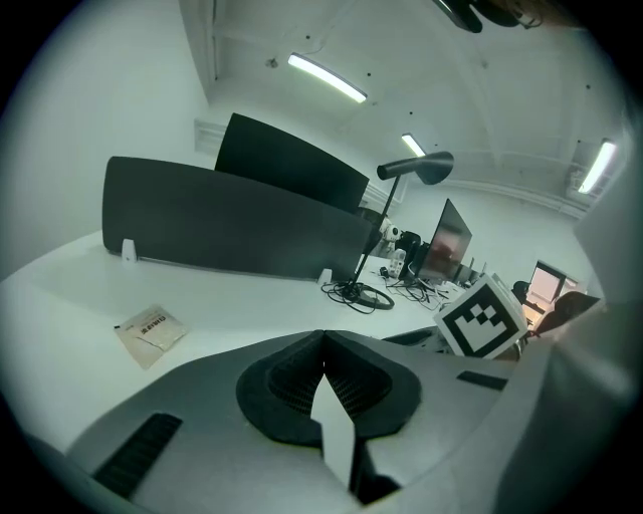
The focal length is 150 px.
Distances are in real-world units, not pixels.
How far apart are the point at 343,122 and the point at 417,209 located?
2935mm

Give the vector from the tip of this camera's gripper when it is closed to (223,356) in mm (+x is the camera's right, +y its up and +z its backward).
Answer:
(-60, 1, 48)

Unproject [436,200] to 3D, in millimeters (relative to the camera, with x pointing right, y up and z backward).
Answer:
(2995, 1484, -3323)

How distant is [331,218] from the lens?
44.5 centimetres

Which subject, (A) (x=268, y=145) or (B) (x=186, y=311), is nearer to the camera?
(B) (x=186, y=311)

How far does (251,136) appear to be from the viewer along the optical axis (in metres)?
0.383

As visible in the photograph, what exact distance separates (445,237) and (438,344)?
0.669m

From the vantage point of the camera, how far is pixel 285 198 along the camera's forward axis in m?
0.369

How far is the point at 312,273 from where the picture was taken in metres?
0.491

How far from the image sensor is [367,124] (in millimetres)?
2675

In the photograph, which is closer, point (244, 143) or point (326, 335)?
point (326, 335)

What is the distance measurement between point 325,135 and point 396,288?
348.6 centimetres

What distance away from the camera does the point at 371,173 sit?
350.2 cm

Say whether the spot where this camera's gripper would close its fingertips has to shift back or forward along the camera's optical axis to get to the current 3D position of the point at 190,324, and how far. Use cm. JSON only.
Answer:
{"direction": "forward", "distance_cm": 7.7}

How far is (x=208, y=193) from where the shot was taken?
284 millimetres

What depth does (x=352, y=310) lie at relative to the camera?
1.326ft

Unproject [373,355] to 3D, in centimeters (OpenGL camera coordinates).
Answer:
(2.6, -5.3, -6.9)

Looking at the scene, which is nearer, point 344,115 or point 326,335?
point 326,335

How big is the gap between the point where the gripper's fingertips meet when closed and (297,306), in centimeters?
25.6

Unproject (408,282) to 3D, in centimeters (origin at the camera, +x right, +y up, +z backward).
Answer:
(48.8, -15.1, -79.5)

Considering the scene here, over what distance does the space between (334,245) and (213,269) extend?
0.364m

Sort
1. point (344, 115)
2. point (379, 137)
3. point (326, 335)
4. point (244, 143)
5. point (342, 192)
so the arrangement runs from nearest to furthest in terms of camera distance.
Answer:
point (326, 335), point (244, 143), point (342, 192), point (344, 115), point (379, 137)

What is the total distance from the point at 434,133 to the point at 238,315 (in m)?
4.139

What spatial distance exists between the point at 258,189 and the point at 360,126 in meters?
3.868

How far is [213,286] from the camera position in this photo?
301mm

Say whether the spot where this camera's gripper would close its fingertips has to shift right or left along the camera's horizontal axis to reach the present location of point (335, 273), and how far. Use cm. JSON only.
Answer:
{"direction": "right", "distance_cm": 3.4}

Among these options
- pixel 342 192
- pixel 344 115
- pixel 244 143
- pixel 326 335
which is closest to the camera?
pixel 326 335
